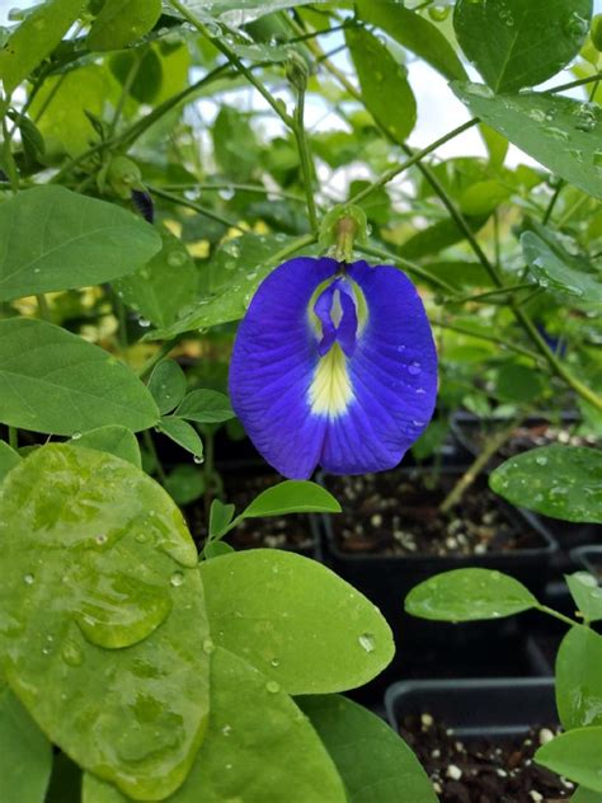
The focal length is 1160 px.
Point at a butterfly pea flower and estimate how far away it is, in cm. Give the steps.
Position in the image: (334, 369)
Edges: (324, 468), (347, 264)
Apparent size = sqrt((347 - 324)^2 + (468 - 264)^2) = 205 px
Actual size ≈ 4.3 cm
Distance = focal length * actual size / apparent size = 1160 * 4.3 / 205 = 24.3 cm
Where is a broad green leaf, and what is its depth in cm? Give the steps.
Position in the image: (295, 620)
Edges: (201, 572), (384, 666)
Apparent size = sqrt((384 - 201)^2 + (666 - 572)^2) = 206 px
Actual size ≈ 3.7 cm
Distance = focal length * actual size / apparent size = 1160 * 3.7 / 206 = 20.8 cm
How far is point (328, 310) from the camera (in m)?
0.247
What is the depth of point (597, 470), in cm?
31.2
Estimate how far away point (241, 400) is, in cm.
24.0
